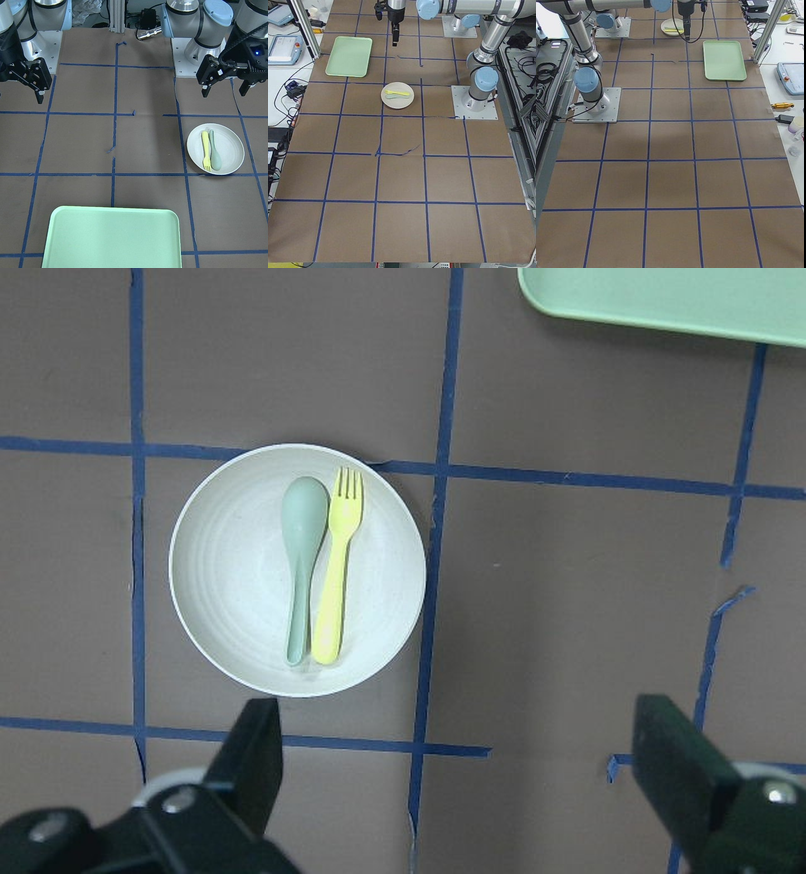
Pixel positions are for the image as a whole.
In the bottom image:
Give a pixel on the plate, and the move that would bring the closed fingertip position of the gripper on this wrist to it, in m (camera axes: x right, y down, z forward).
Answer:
(225, 571), offset (-0.163, -0.036, 0.317)

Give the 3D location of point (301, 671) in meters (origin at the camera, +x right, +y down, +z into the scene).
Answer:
(-0.092, 0.084, 0.487)

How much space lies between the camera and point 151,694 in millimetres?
498

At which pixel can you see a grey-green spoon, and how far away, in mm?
(299, 560), 468 mm

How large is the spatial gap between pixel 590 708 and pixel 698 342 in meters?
0.303

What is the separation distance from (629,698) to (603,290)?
327 millimetres

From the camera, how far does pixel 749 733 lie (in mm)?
509

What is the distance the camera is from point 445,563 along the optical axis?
1.581 feet

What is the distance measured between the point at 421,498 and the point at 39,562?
313 mm

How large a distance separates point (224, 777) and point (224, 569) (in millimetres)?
386

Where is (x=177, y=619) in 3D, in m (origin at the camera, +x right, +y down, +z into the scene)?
(-0.195, 0.042, 0.488)

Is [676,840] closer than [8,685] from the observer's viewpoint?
Yes

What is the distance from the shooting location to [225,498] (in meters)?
0.457

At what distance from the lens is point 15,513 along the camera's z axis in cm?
46.8

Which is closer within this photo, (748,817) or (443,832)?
(748,817)

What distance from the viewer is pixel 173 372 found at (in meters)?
0.451

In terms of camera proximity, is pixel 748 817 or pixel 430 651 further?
pixel 430 651

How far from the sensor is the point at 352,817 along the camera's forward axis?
519mm

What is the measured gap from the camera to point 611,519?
0.474 metres

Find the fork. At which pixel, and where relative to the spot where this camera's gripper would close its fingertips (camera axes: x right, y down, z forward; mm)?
[333,579], offset (-75, -31, 309)
